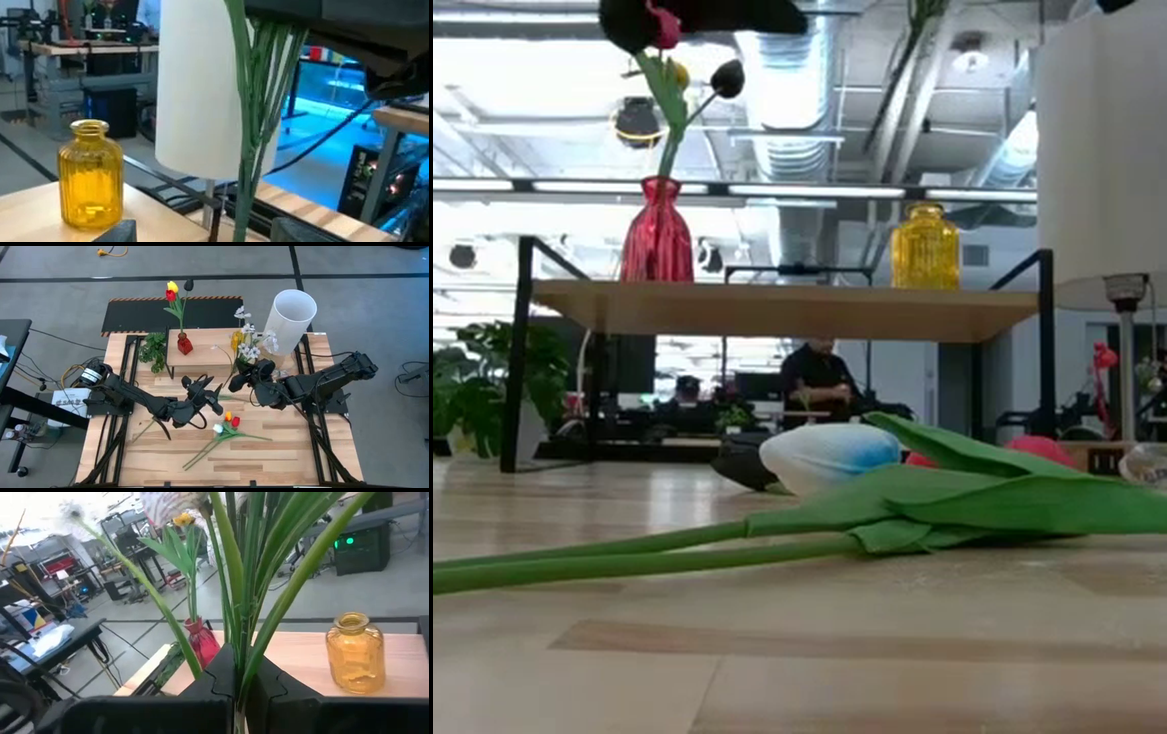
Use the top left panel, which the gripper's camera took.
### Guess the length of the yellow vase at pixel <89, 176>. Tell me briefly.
Best guess, 10.3cm.

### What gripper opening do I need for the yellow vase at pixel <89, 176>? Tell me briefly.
Close to 5.7cm.

